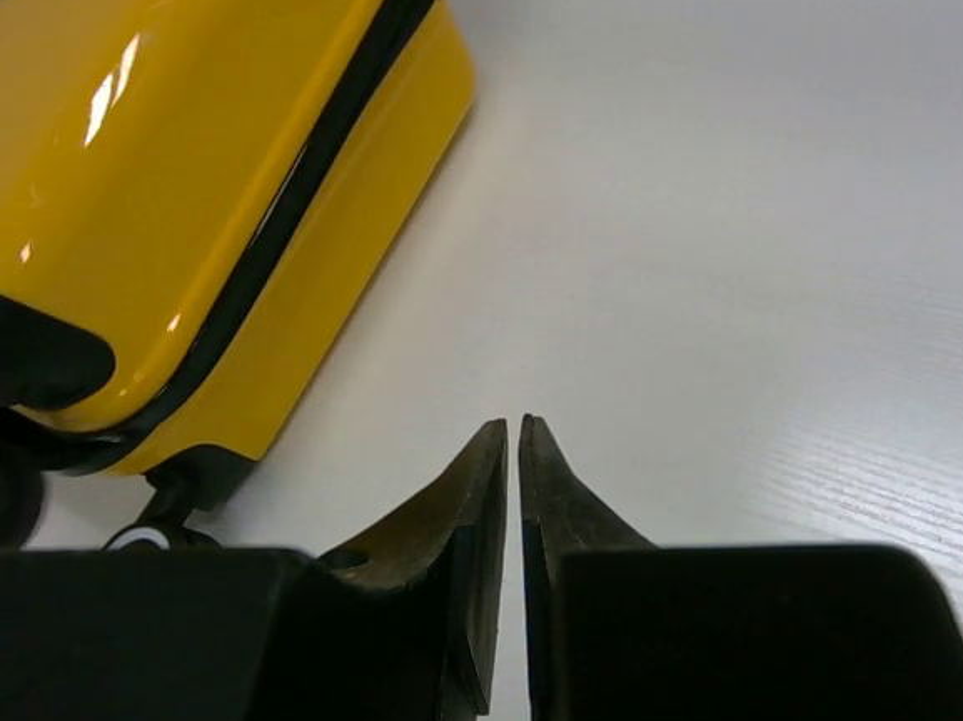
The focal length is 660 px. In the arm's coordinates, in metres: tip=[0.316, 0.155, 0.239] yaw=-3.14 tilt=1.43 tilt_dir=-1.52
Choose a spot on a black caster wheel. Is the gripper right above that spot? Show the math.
Black caster wheel: at (20, 479)
Where the gripper would land: (663, 598)
Gap right in the picture ≈ -0.282 m
Gap up in the picture ≈ 0.049 m
Picture right, in the arm's axes = (cos(yaw), sin(yaw)) = (cos(-3.14), sin(-3.14)) = (-1.000, -0.002)
Picture up, in the arm's axes = (-sin(yaw), cos(yaw)) = (0.002, -1.000)
Move = gap right × picture right + gap up × picture up = -0.282 × (-1.000, -0.002) + 0.049 × (0.002, -1.000) = (0.282, -0.048) m
New position = tip + move = (0.316, 0.155) + (0.282, -0.048) = (0.598, 0.107) m
Distance to move = √(0.282² + (-0.048)²) = 0.286 m
Lined up (within 0.02 m)? 0.286 ≥ 0.02, so no
